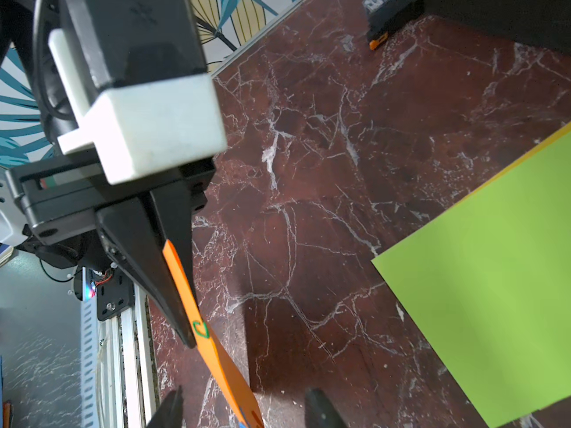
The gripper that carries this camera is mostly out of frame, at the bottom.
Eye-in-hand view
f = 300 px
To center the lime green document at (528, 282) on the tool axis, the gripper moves 23 cm to the right and 5 cm down.
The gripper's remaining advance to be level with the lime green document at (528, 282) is 14 cm.
